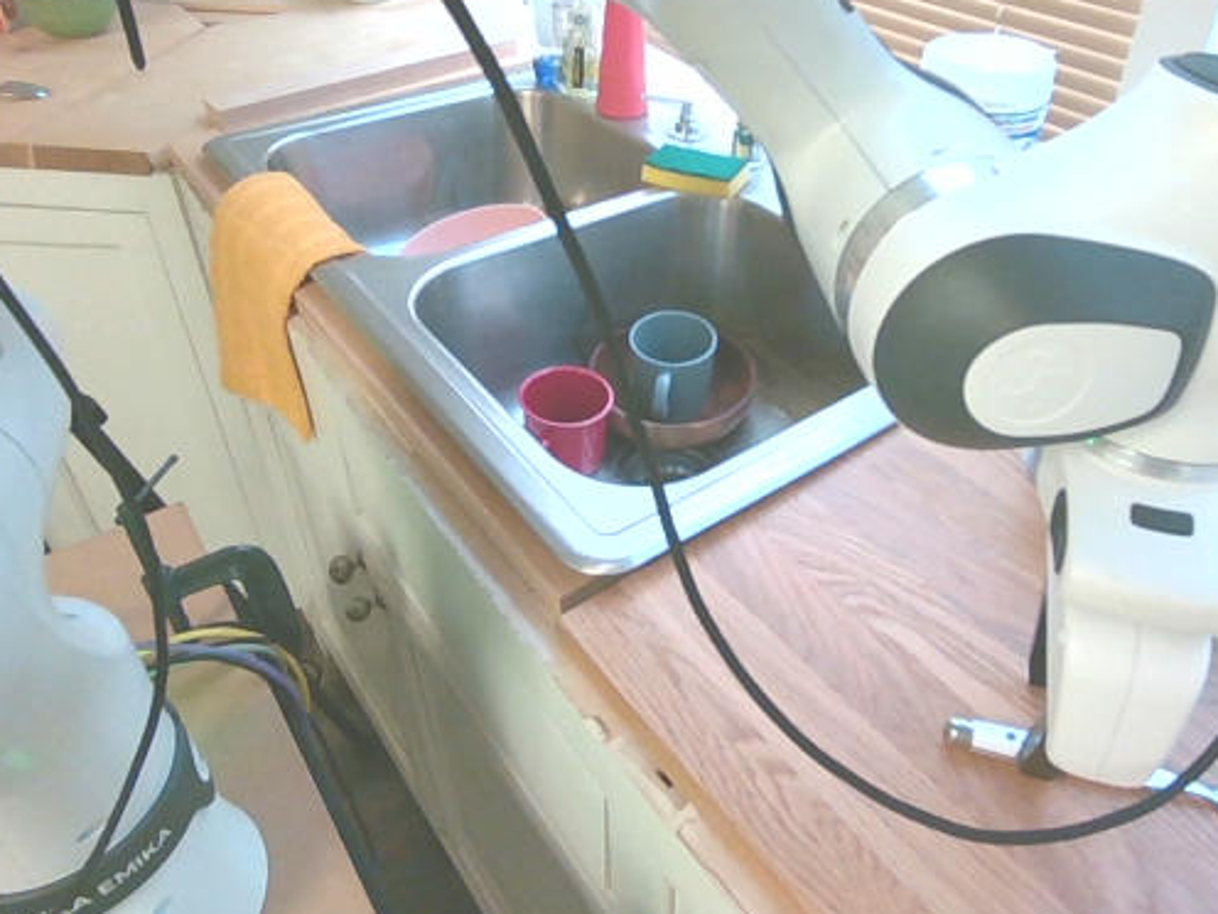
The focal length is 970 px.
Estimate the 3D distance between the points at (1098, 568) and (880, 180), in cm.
15.8
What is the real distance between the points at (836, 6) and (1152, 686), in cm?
27.2
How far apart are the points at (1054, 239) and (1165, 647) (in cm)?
15.9
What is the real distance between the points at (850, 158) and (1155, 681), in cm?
21.9
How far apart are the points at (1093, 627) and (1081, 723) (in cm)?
3.8
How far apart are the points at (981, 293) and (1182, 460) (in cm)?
12.3
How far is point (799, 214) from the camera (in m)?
0.400
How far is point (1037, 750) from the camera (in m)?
0.450
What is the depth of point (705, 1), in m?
0.347
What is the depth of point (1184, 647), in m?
0.342
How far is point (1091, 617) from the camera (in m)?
0.353
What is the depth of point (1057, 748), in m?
0.368
